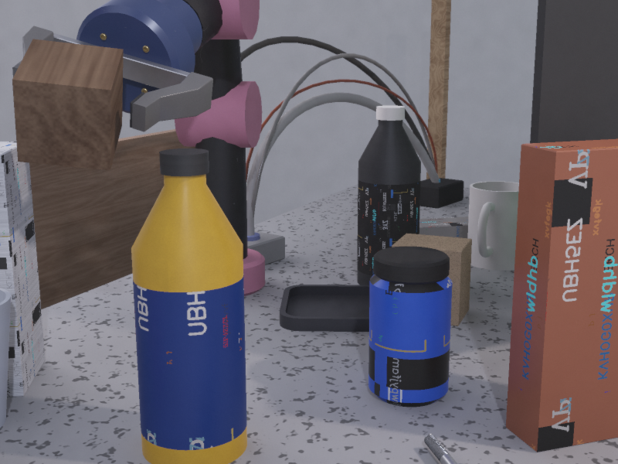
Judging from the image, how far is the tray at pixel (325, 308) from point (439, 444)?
Roughly 30.7cm in a straight line.

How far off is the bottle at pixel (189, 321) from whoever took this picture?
It's roughly 50.6cm from the lens.

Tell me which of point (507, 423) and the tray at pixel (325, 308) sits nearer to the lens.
Point (507, 423) is closer to the camera.

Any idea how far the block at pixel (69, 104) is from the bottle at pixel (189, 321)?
approx 15.5cm

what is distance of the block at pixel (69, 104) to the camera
Approximately 52.4cm.

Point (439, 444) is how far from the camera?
Close to 54.0cm.

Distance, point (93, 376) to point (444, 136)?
~280.8cm

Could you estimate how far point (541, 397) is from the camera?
Depth: 54.2cm.

